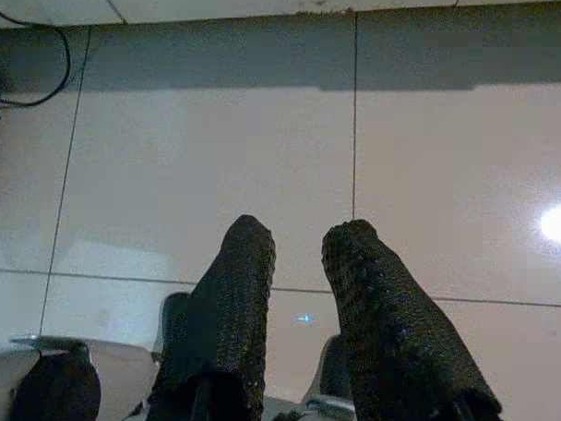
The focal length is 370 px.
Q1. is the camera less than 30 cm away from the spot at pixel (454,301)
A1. No.

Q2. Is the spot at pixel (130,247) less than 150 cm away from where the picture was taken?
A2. Yes.

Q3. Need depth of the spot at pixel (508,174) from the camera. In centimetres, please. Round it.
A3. Approx. 63 cm.

